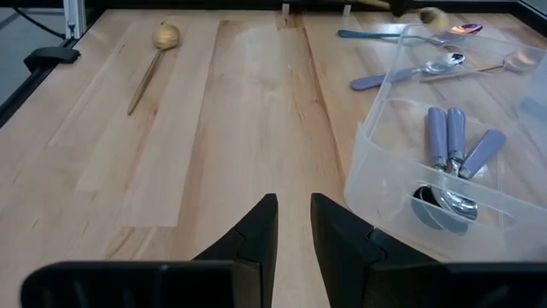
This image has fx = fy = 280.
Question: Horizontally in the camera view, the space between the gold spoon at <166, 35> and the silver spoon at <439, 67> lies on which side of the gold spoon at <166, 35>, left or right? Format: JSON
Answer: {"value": "right"}

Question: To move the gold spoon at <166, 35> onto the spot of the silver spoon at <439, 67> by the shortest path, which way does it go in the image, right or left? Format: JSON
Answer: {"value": "right"}

